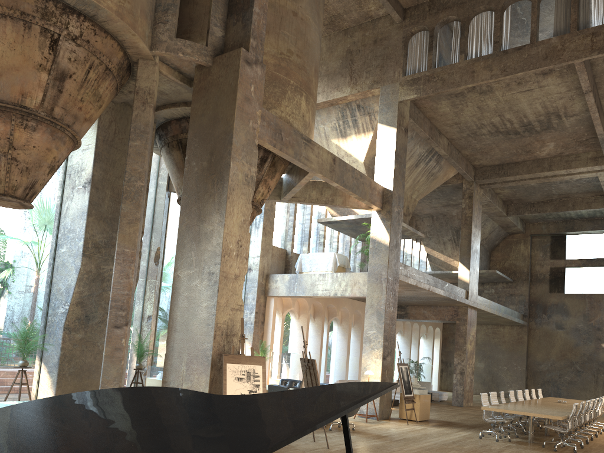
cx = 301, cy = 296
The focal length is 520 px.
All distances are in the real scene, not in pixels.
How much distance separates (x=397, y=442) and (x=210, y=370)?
14.9 ft

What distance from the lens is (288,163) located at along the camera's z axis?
12351 mm

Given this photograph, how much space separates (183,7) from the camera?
1074cm

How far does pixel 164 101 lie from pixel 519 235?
22818 mm

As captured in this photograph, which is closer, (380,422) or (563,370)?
(380,422)

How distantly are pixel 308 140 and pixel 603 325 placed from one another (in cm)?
2091

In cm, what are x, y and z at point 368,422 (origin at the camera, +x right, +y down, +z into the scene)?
(168, 317, 1303)

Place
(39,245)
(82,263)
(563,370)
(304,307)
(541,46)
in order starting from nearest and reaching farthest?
(82,263)
(541,46)
(304,307)
(563,370)
(39,245)

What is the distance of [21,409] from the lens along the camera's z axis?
171 centimetres

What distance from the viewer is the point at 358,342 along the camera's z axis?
21538 millimetres

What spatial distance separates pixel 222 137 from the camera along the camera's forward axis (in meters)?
8.40

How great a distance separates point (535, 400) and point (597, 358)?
42.3 ft

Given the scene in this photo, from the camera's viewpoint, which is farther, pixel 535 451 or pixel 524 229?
pixel 524 229

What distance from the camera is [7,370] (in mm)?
35781

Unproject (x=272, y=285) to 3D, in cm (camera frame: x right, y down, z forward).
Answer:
(-95, -37, 1681)

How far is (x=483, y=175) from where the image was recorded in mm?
20271

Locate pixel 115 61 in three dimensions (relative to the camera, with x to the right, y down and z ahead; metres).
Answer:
(-3.04, -3.84, 8.45)

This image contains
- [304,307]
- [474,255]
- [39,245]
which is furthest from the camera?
[39,245]

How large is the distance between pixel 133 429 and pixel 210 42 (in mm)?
8772

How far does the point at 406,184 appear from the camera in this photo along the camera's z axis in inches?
751

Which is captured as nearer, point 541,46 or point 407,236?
point 541,46

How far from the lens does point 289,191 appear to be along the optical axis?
1340 centimetres

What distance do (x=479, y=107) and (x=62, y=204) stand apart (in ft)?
39.5
